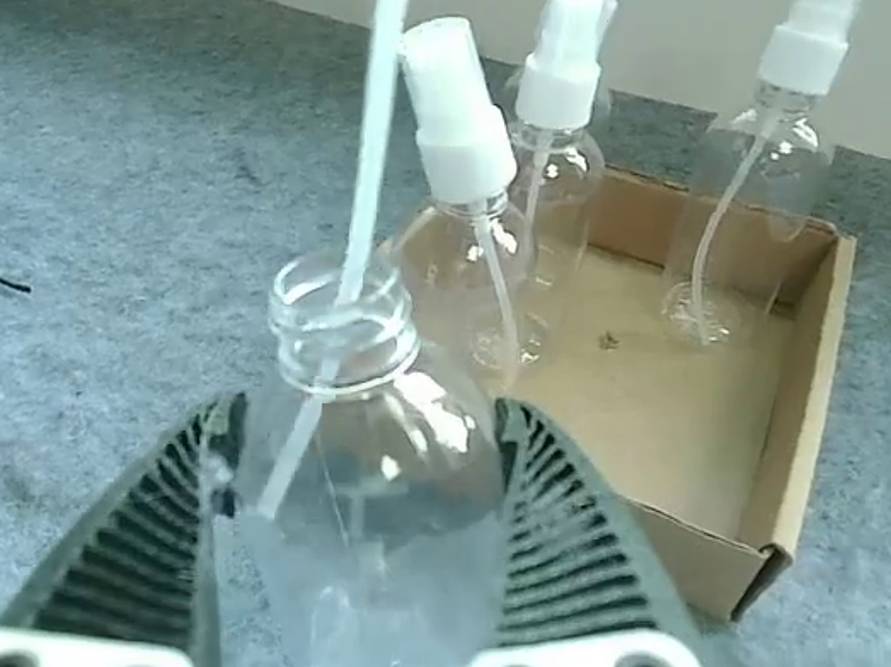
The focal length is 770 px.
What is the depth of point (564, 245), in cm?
26.8
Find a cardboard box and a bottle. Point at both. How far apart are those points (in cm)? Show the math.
Cardboard box: at (704, 436), depth ≈ 26.9 cm
Bottle: at (764, 157), depth ≈ 25.6 cm
Gap in the image plane ≈ 9.7 cm
Depth gap = 26.9 − 25.6 = 1.3 cm
Straight-line distance = √(gap in the image plane² + depth gap²) = √(9.7² + 1.3²) = 9.8 cm
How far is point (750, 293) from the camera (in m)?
0.293
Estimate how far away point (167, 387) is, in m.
0.287
